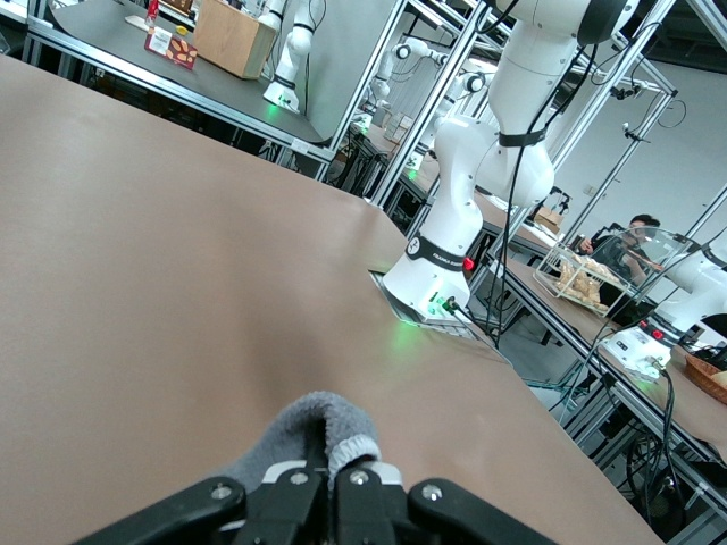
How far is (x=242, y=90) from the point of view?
2557mm

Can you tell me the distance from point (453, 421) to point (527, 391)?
0.309 meters

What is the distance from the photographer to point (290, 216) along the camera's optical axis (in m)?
1.121

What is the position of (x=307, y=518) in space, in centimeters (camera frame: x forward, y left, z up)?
(10.2, 1.4, -5.6)

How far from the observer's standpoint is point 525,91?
2.410 ft

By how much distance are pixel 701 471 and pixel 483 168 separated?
1.089 meters

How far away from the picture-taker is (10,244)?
0.539 meters

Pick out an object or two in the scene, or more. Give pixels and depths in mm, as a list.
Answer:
- towel (308,426): 154 mm

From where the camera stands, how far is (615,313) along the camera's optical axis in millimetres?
1887

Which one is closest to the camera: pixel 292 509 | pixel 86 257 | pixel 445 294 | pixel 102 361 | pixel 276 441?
pixel 292 509

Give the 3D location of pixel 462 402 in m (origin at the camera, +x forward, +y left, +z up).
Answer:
(0.748, -0.163, -0.213)

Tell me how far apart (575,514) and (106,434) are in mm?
618

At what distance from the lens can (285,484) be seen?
115mm

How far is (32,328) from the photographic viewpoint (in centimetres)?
44.9

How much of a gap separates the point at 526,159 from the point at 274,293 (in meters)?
0.522

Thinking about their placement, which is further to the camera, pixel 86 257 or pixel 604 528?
pixel 604 528

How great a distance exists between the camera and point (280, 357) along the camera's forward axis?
2.004ft

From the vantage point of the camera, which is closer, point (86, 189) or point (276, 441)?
point (276, 441)
